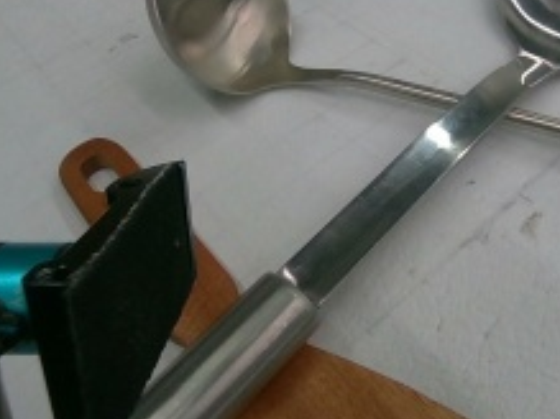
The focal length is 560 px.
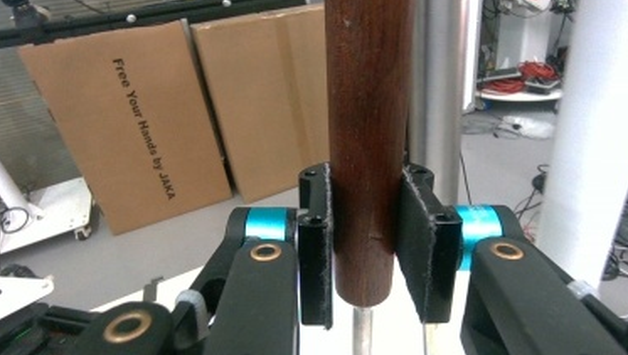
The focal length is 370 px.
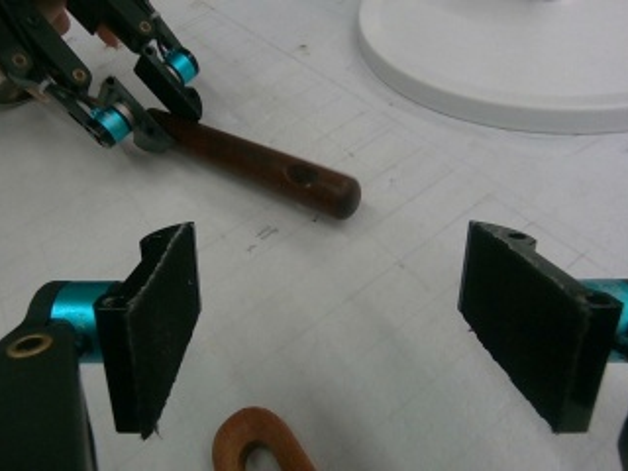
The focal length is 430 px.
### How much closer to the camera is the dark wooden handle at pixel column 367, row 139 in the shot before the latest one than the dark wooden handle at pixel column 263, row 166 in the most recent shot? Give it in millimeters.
94 millimeters

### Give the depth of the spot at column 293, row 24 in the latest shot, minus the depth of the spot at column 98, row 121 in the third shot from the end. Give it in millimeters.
51 millimeters

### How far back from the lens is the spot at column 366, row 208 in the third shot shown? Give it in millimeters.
180 millimeters

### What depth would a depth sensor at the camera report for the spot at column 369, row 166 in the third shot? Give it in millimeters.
195 millimeters

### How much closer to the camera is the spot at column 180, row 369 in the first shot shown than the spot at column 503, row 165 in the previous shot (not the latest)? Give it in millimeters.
1867 millimeters

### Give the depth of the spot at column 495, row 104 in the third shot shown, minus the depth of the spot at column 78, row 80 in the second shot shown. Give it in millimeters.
-1332 millimeters

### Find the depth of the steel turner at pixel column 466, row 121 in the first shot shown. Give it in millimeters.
187 millimeters

